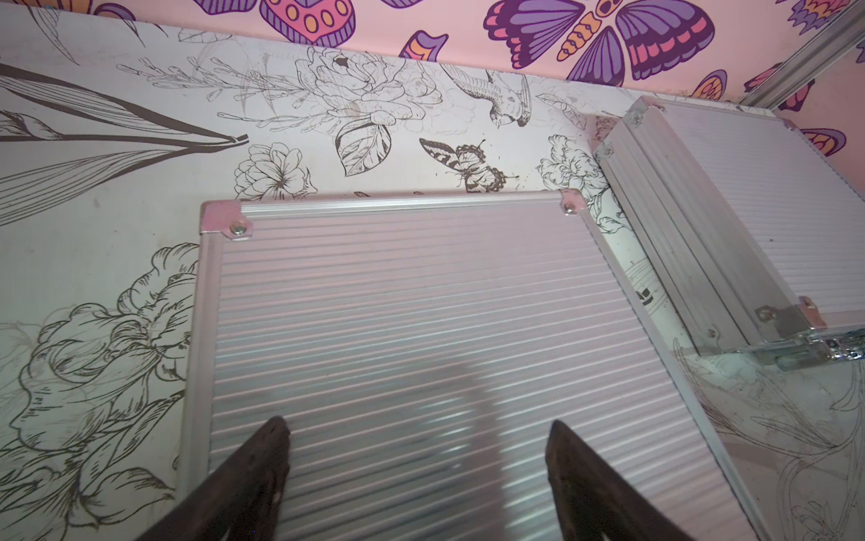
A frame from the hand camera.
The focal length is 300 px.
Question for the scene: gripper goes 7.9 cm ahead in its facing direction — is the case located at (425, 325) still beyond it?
no
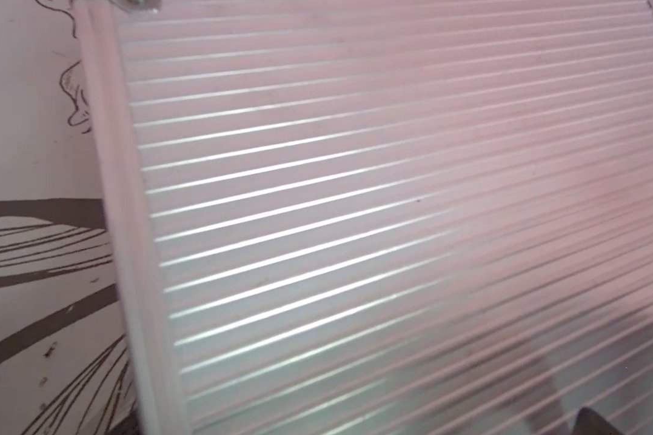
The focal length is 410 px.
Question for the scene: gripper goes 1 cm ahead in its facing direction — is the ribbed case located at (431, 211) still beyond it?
yes
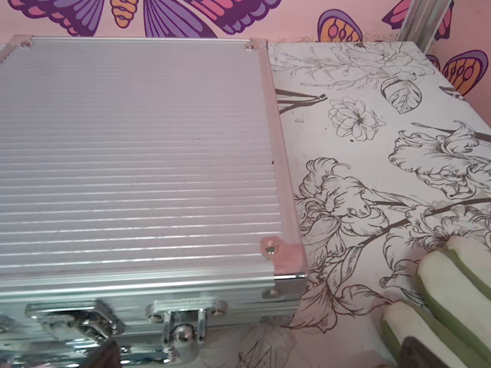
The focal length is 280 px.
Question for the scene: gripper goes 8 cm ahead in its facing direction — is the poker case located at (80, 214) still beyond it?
no
